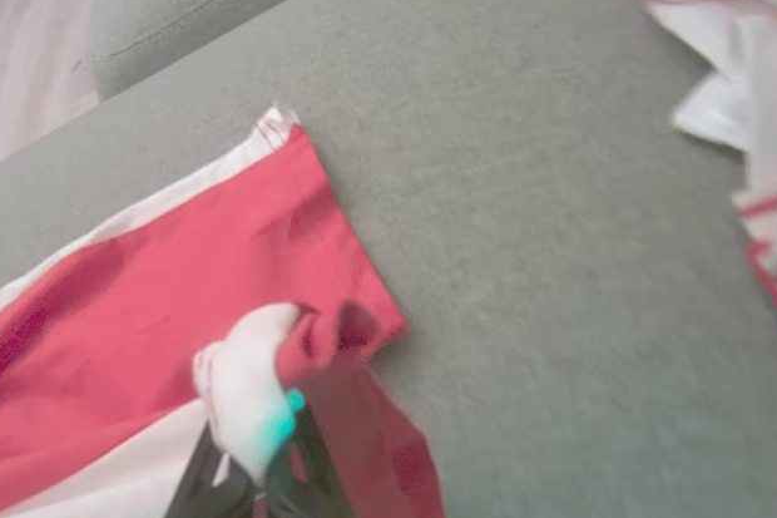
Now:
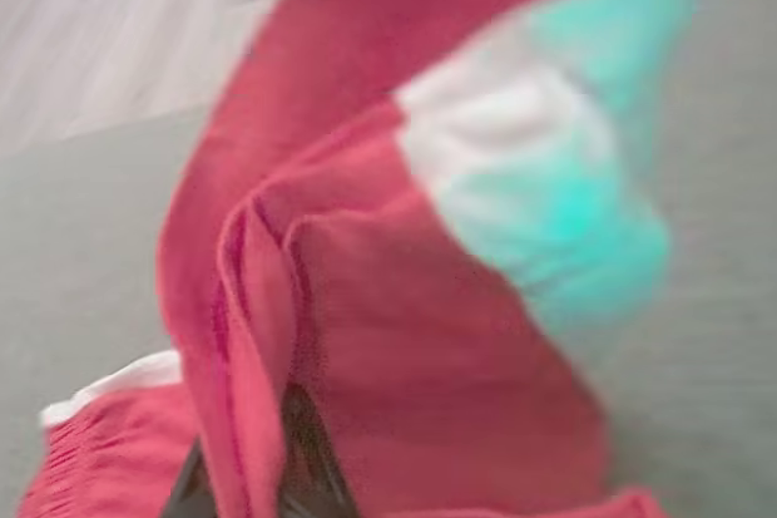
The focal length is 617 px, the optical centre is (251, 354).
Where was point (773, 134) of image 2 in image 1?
[356, 25]
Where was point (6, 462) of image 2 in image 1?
out of view
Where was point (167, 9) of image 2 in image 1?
[24, 113]
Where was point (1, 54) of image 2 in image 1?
out of view
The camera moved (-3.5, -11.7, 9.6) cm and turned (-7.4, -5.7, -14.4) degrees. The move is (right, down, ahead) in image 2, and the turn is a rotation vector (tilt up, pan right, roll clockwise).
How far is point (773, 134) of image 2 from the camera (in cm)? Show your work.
Same point in image 1: (356, 25)
Lens distortion: too large to triangulate
Depth by eye ≈ 18.9 cm
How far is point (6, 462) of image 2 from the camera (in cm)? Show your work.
Same point in image 1: out of view, so can't triangulate
Depth by eye ≈ 27.5 cm
